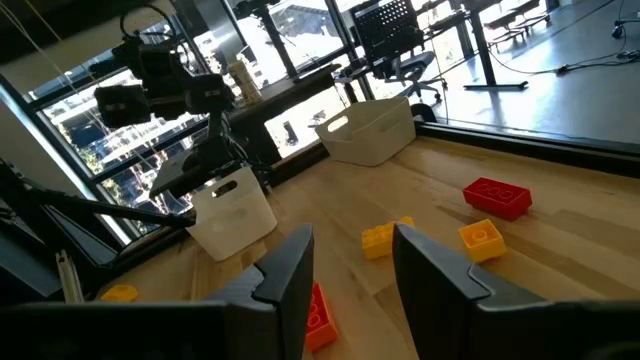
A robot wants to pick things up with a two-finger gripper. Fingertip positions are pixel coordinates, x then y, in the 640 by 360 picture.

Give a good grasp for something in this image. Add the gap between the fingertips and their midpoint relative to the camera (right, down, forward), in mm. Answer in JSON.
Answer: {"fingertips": [[456, 256], [511, 238]], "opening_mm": 54, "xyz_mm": [153, 65, 316]}

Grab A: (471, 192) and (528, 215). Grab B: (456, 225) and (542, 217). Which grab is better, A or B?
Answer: A

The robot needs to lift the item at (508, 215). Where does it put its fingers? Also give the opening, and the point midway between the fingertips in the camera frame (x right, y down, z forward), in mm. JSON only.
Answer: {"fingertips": [[460, 205], [540, 196]], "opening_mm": 82, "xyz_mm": [194, 23, 365]}

